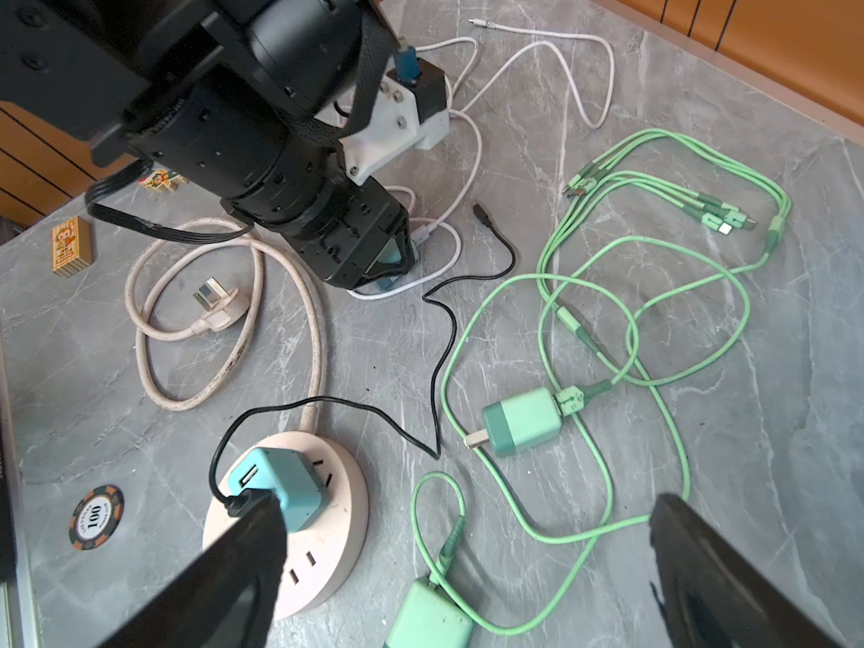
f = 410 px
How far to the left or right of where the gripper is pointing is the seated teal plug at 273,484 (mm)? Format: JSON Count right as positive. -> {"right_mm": -108}
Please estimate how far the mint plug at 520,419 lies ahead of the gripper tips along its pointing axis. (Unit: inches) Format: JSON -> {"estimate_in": 5.2}
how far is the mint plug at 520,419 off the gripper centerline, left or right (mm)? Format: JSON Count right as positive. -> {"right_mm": 31}
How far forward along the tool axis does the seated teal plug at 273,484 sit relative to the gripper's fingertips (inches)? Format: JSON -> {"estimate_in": 3.7}
